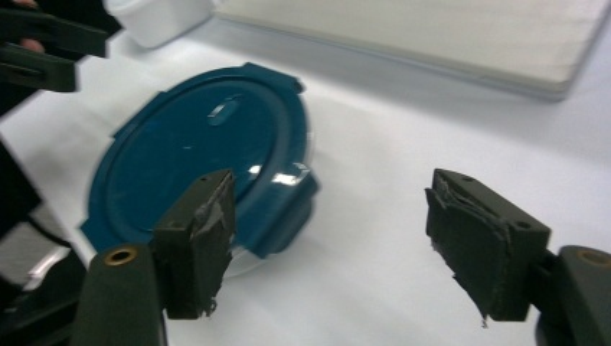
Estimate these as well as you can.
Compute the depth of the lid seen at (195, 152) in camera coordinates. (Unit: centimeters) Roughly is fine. Estimated at 19 cm.
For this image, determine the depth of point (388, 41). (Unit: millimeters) About 281 mm.
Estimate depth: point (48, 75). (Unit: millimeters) It's 214 mm away.
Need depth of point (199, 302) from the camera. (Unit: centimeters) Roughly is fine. Its depth is about 7 cm.
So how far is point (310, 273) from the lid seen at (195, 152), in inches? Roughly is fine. Estimated: 4 in.
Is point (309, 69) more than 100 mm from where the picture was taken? Yep
